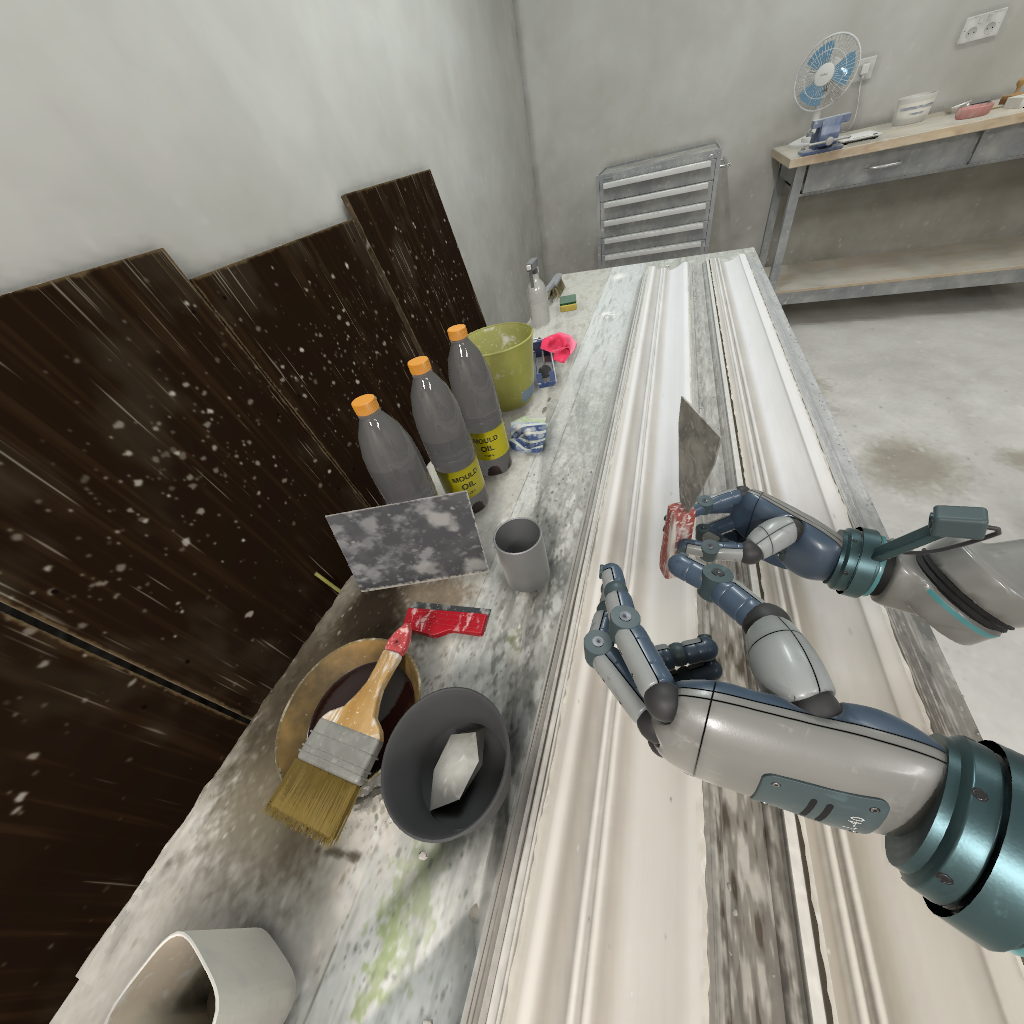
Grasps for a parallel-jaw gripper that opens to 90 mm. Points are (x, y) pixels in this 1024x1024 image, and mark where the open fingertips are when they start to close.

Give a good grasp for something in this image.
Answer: [[497, 570], [553, 551]]

